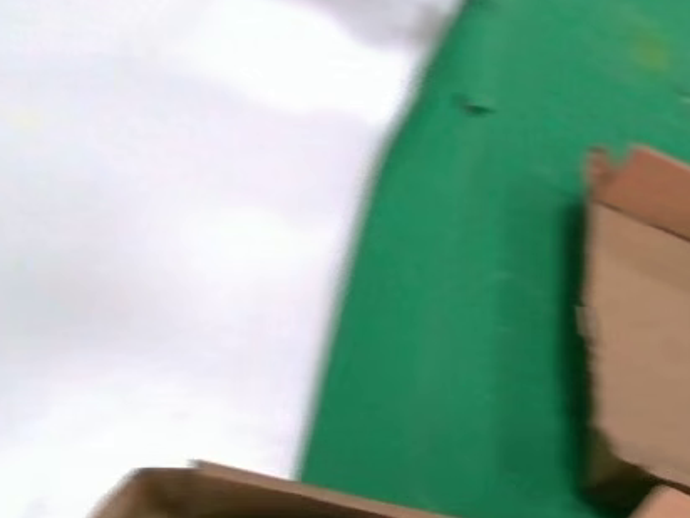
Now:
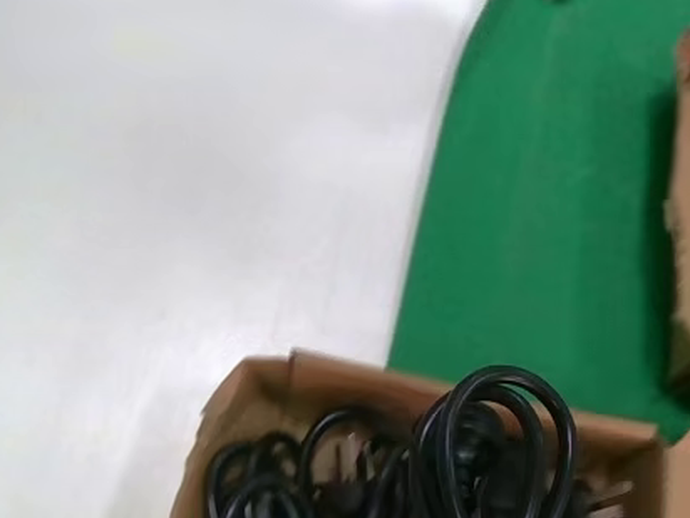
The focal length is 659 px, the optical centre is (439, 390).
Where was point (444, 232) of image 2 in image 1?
[361, 331]
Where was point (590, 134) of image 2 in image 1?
[505, 240]
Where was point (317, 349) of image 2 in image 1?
[222, 460]
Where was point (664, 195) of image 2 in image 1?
[576, 301]
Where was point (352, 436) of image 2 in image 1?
out of view
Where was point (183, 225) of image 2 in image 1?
[75, 315]
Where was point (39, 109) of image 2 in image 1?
out of view
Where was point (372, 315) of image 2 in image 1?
[283, 418]
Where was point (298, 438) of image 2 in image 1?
out of view
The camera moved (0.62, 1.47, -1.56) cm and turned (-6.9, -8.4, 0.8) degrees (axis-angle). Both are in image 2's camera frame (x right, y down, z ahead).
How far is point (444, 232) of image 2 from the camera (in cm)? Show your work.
Match in image 1: (361, 331)
Lens distortion: small
Without the rotation = (361, 331) rotated by (6.9, 8.4, -0.8) degrees = (456, 251)
Shift in y = 251 - 232 = 19 px
Pixels from centre = 251 - 390 = -139 px
Depth = (focal length * move down - pixels from centre * move ahead) / shift = (659 * 1.47 - (-139) * (-1.56)) / 19 = (968.73 - 216.84) / 19 = 751.89 / 19 = 39.6 cm
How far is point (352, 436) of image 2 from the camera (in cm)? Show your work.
Match in image 1: out of view, so can't triangulate
Estimated depth ≈ 32.3 cm
